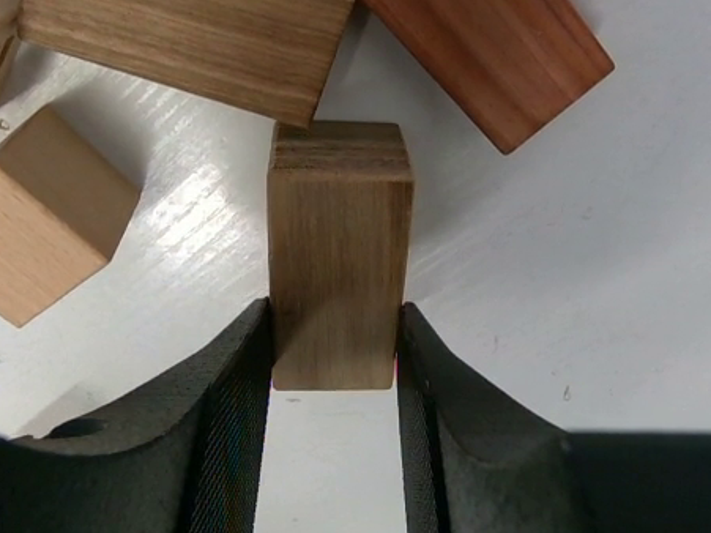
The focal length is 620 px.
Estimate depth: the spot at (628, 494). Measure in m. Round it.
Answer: Roughly 0.03 m from the viewpoint.
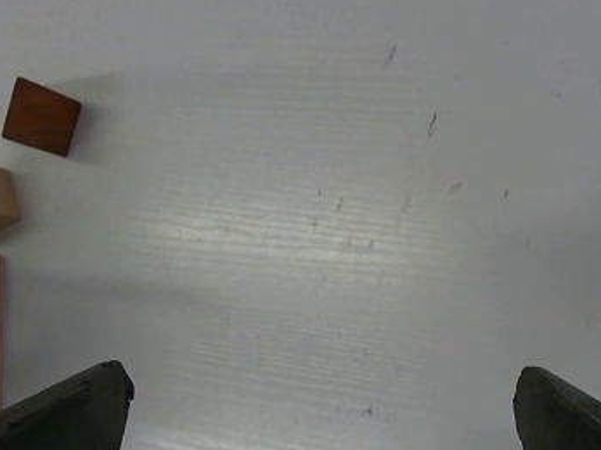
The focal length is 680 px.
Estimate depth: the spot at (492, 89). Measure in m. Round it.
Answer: Roughly 0.28 m from the viewpoint.
